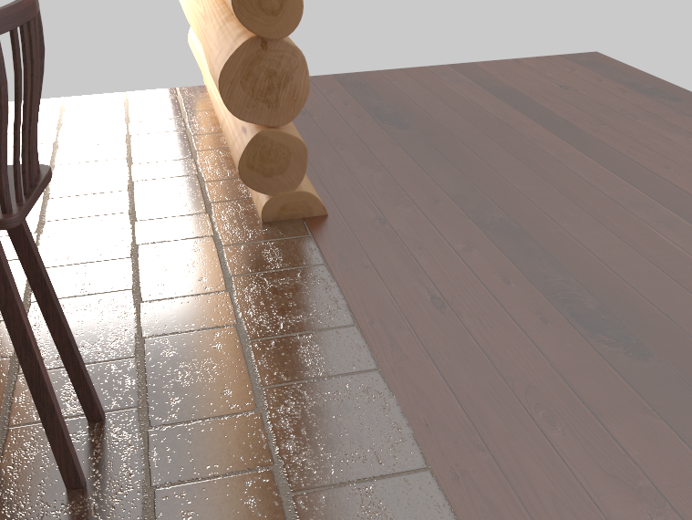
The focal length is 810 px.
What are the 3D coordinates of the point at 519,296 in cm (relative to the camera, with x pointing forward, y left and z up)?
(324, -69, -14)

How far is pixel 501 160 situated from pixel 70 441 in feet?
10.1

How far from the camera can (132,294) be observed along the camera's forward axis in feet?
10.8

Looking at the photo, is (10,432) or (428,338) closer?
(10,432)

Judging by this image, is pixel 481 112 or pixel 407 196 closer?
pixel 407 196

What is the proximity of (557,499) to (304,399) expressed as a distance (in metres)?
0.85

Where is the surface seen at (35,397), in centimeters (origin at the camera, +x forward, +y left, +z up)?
(216, 84, -37)

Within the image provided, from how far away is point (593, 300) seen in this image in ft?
10.5

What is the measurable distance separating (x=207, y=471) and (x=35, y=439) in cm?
58

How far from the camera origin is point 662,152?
466cm

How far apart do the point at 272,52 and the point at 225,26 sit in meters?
0.48

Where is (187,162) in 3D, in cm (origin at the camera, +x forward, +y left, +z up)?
(465, 92, 56)

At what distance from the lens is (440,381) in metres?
2.73

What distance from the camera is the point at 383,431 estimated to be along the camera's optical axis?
2.50m

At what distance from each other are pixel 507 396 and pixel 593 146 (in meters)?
2.56

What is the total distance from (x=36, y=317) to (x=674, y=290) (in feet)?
8.28

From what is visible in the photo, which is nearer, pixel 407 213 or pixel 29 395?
pixel 29 395

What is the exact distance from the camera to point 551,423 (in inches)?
99.5

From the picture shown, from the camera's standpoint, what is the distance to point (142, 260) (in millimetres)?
3558

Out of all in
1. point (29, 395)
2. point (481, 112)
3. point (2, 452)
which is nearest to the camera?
point (2, 452)

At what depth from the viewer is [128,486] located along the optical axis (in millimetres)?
2292

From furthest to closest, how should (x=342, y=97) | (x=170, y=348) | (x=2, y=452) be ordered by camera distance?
(x=342, y=97), (x=170, y=348), (x=2, y=452)

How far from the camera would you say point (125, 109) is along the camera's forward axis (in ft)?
18.5
